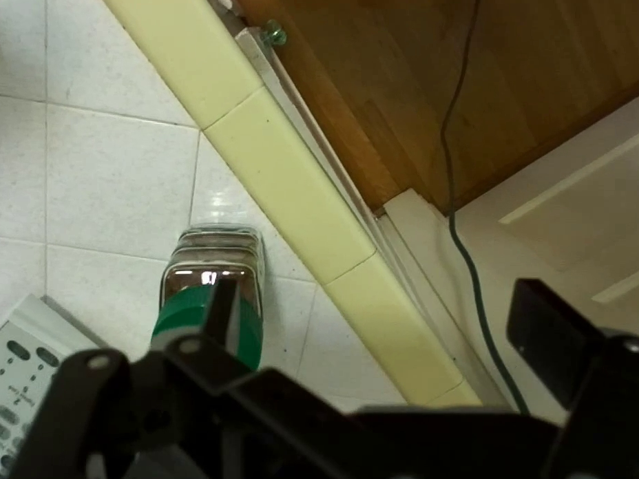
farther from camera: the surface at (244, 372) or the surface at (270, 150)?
The surface at (270, 150).
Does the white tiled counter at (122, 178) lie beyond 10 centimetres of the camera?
Yes.
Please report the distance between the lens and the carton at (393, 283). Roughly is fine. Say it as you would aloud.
No carton visible.
